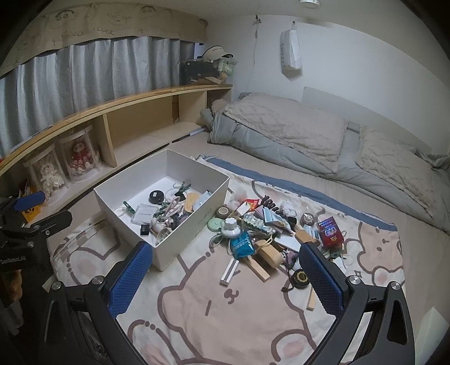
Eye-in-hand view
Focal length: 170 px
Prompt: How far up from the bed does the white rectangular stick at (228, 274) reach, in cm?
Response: 1.9cm

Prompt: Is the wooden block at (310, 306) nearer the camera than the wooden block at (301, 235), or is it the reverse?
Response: the wooden block at (310, 306)

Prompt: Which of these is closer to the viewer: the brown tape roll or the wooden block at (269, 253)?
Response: the wooden block

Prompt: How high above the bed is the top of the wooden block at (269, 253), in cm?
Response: 5.5cm

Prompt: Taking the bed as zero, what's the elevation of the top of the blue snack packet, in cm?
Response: 4.8cm

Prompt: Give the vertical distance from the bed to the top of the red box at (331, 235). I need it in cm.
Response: 6.1cm

